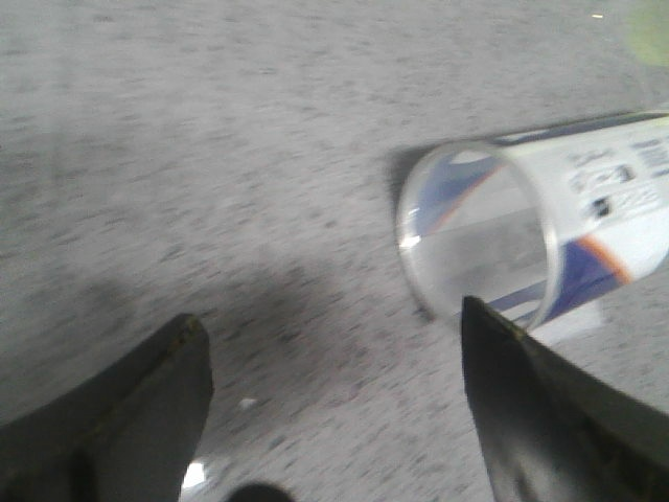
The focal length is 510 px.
From the viewpoint of this photo, the surface at (453, 364) is 0.221 m away.
The estimated distance from the surface at (122, 153) to the surface at (453, 364) is 0.156 m.
The estimated depth of the surface at (69, 22) from the camera is 0.178 m.
The surface at (504, 163) is at a depth of 0.170 m.
Between the surface at (570, 85) and the surface at (176, 478), the greater distance from the camera belongs to the surface at (570, 85).
The estimated depth of the surface at (570, 314) from the camera is 0.258 m.
The distance between the camera and the surface at (122, 153) comes out to 0.177 m.
The real-world distance between the surface at (69, 22) and the surface at (570, 314) is approximately 0.251 m.
